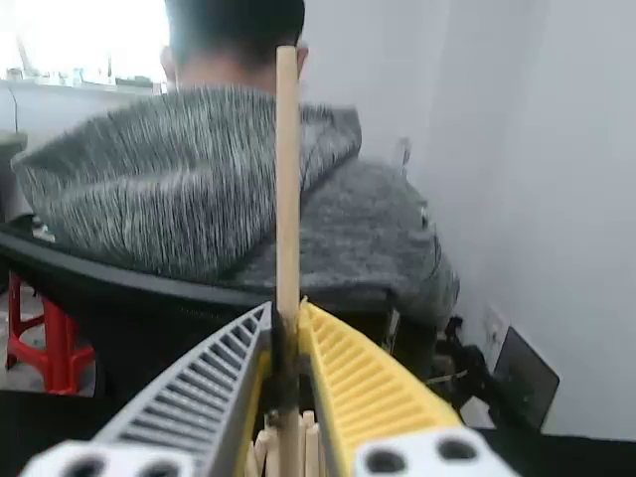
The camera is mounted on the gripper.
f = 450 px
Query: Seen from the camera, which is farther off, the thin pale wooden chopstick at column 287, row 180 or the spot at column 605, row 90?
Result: I'd go with the spot at column 605, row 90.
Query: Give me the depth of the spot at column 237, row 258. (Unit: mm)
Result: Maybe 448mm.
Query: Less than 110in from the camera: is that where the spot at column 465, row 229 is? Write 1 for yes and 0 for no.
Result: 1
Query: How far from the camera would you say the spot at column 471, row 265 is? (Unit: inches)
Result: 71.8in from the camera.
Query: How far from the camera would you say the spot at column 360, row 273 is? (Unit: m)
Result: About 0.490m from the camera.
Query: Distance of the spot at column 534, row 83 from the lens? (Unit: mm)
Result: Approximately 1485mm.
